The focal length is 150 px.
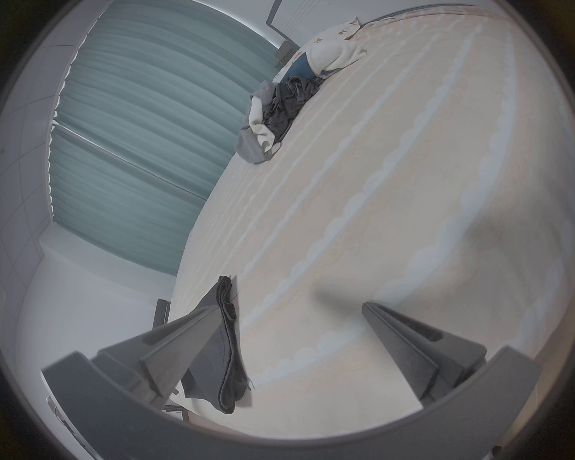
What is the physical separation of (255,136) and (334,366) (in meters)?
0.421

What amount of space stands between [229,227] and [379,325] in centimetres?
38.9

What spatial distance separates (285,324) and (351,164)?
0.584 ft

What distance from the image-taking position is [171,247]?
1.881 meters

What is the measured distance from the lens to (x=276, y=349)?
133mm

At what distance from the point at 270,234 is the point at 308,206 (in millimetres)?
72

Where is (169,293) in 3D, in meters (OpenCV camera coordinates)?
(-1.873, 1.011, 2.000)

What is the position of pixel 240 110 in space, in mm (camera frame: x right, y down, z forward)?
(-437, -1112, 1189)

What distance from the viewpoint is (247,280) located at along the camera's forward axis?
224 mm

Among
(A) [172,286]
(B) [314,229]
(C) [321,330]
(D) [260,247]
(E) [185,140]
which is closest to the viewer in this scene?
(C) [321,330]

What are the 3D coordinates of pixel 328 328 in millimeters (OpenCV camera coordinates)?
(32, 76, 106)

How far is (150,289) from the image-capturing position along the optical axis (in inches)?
71.36

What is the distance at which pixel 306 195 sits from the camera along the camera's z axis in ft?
0.635

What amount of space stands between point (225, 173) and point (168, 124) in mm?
889

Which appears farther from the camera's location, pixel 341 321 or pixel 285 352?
pixel 285 352

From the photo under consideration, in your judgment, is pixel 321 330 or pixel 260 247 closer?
pixel 321 330

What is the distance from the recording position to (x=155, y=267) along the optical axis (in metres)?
1.999

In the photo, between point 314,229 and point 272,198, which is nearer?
point 314,229

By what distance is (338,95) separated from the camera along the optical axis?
0.236m

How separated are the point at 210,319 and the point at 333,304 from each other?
3.48 inches

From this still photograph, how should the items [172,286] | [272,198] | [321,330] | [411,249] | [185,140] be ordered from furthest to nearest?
[172,286] > [185,140] > [272,198] > [321,330] > [411,249]

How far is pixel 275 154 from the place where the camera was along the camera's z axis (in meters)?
0.343

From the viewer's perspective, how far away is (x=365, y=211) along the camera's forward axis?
0.401ft
